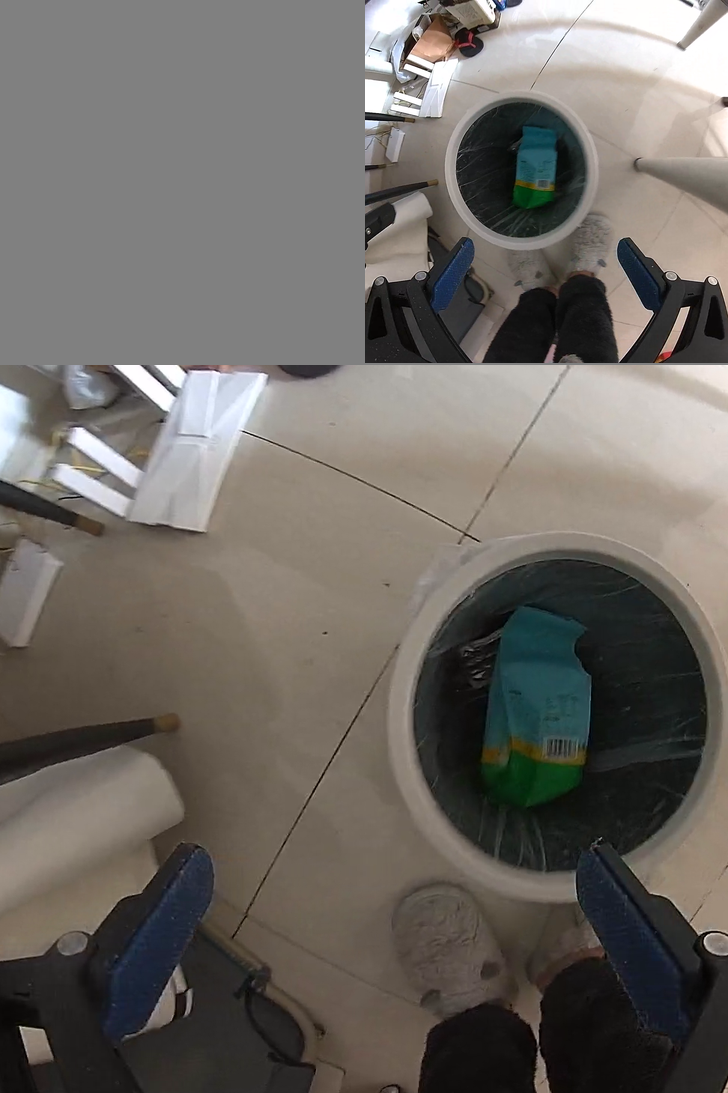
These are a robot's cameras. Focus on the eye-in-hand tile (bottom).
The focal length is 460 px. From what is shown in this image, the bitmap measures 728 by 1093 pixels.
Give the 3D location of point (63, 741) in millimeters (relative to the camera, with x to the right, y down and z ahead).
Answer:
(-282, 14, 361)

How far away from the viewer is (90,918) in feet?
1.288

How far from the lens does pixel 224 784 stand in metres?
0.579

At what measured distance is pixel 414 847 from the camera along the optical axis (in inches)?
21.83

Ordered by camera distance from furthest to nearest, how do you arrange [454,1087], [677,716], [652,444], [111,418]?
[111,418]
[652,444]
[454,1087]
[677,716]

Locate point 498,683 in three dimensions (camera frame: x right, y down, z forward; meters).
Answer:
(0.122, -0.040, 0.403)

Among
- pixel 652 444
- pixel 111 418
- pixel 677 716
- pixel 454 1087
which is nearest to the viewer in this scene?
pixel 677 716

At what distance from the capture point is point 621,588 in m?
0.276

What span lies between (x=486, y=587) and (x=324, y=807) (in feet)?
1.195

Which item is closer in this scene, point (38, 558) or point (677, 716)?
point (677, 716)

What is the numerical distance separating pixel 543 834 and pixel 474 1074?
274 mm

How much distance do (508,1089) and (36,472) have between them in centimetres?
108.7

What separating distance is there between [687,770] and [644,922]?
274 millimetres

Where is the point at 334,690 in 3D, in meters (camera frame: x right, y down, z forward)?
(-0.036, -0.046, 0.546)

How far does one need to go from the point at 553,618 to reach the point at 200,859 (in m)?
0.378

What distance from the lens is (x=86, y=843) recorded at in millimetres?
367

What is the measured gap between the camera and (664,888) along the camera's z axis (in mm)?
516

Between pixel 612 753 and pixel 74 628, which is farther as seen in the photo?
pixel 74 628

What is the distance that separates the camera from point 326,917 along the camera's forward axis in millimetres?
581

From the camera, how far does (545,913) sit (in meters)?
0.539

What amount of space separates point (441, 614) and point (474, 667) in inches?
7.56

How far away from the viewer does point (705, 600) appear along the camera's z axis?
468 mm
